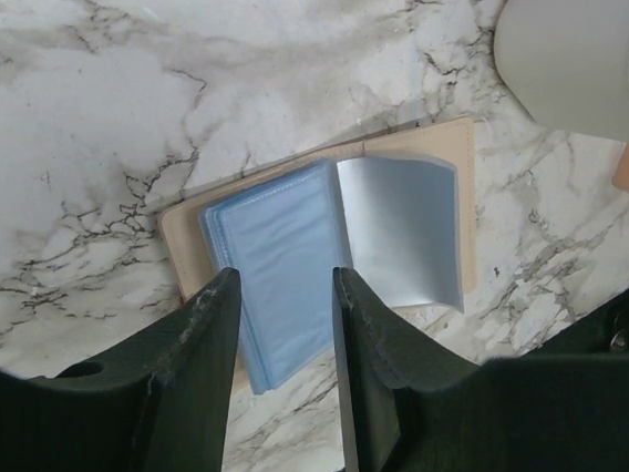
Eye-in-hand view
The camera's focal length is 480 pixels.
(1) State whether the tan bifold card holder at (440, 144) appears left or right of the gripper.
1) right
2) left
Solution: 1
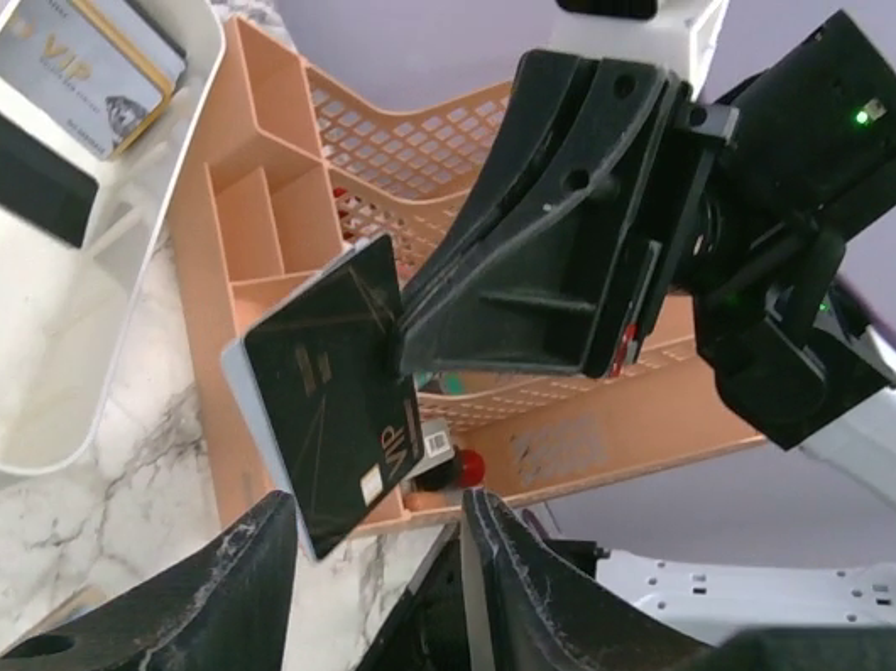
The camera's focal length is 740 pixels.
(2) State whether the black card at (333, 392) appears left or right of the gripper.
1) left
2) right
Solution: 1
